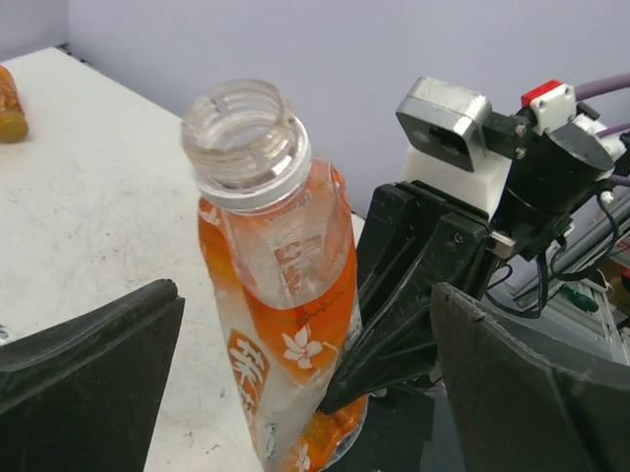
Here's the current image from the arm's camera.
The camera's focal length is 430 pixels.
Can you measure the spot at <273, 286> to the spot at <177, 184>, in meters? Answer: 0.597 meters.
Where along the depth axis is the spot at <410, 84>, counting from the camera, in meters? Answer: 0.702 meters.
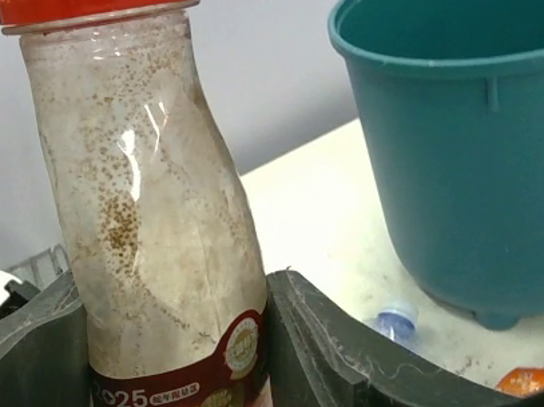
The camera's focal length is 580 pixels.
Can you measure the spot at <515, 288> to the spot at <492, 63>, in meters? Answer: 0.218 meters.
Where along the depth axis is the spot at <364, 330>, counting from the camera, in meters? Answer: 0.102 meters.
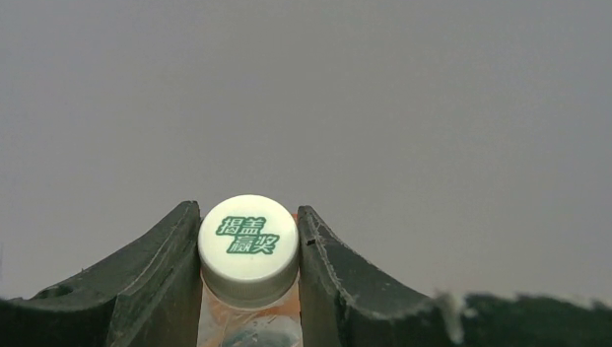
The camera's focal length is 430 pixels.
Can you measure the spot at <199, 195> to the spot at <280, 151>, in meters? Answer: 0.132 meters.
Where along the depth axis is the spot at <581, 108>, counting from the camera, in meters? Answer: 0.634 meters.
